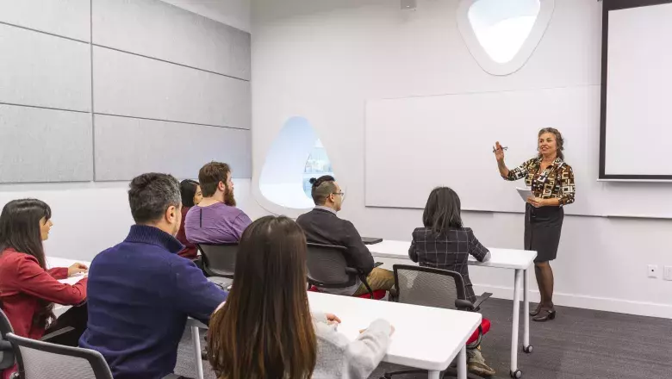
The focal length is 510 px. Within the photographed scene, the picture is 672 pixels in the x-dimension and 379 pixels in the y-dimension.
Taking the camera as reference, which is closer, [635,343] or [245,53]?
[635,343]

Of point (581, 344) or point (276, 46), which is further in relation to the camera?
point (276, 46)

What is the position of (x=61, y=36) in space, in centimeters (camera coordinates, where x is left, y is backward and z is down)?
(221, -406, -123)

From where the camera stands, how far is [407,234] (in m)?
5.17

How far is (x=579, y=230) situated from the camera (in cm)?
439

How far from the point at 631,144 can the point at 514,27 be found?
5.05 ft

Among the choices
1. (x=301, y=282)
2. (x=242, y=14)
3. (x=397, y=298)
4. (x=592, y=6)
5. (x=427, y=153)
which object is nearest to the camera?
(x=301, y=282)

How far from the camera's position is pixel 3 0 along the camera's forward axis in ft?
12.1

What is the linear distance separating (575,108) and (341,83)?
2377mm

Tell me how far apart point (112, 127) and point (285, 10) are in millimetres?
2490

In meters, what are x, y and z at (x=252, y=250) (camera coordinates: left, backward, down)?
(0.20, -1.19, 0.14)

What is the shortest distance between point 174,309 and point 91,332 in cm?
30

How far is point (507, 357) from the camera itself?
325 cm

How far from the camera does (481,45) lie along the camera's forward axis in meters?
4.79

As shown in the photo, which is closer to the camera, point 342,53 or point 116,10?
point 116,10

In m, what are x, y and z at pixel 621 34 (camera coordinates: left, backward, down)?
(-2.30, -4.07, -1.25)

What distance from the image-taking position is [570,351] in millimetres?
3350

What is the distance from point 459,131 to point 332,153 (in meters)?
1.46

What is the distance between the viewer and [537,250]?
402 centimetres

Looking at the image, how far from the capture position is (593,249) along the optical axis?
4359mm

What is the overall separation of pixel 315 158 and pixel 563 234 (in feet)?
10.7

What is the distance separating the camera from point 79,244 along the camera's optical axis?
4.22 metres

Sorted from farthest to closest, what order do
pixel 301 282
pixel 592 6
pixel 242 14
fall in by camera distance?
pixel 242 14 > pixel 592 6 > pixel 301 282
